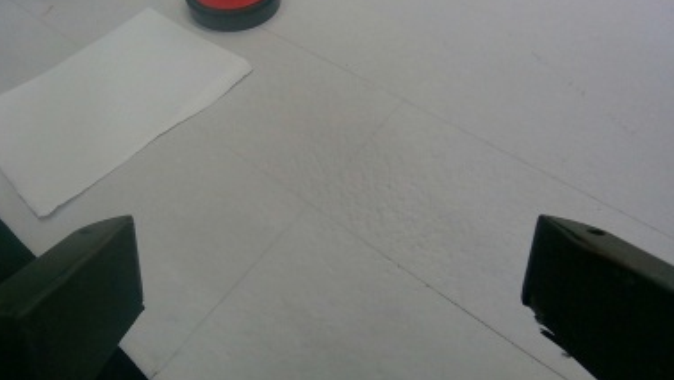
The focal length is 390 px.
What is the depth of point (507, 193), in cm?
19.9
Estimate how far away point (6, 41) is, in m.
0.275
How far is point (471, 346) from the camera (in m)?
0.163
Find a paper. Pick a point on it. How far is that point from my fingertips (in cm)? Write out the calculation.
Where the fingertips would meet: pixel (325, 234), depth ≈ 11.2 cm
Paper: pixel (57, 131), depth ≈ 23.2 cm
Ahead = object depth - fingertip depth = 23.2 - 11.2 = 12.0 cm
Right of the fingertips ≈ -15.2 cm
Down from the fingertips ≈ -5.3 cm
Distance = √(ahead² + right² + down²) = √(12.0² + (-15.2)² + (-5.3)²) = 20.1 cm
